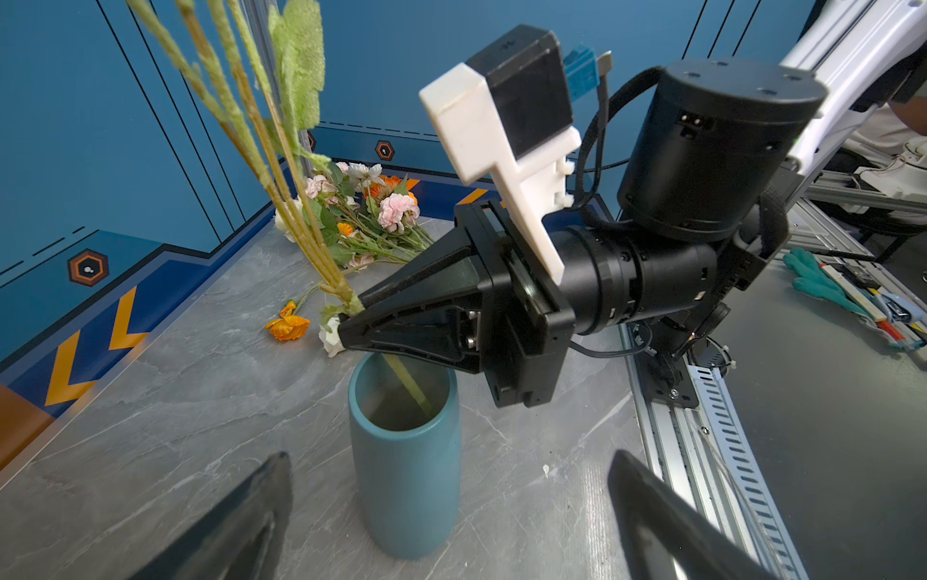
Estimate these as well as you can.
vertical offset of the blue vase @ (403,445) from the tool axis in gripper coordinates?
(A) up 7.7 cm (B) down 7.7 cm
B
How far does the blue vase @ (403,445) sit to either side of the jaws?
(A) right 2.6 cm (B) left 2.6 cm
B
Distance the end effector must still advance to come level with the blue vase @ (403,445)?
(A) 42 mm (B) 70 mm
B
